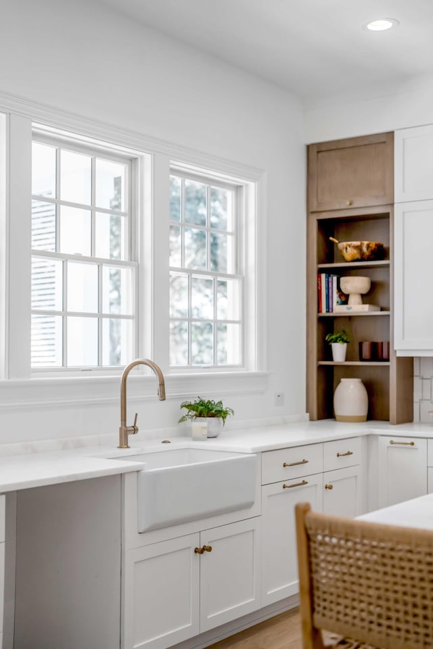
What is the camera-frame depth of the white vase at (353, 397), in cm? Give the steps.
Edge pixels: (350, 378), (350, 422)
Physical size parallel to the image plane ≈ 28.0 cm
Size in pixels = 422 - 378 = 44 px
Focal length ≈ 760 px
Distance = focal length · physical size / size in pixels = 760 · 28.0 / 44 = 483.6 cm
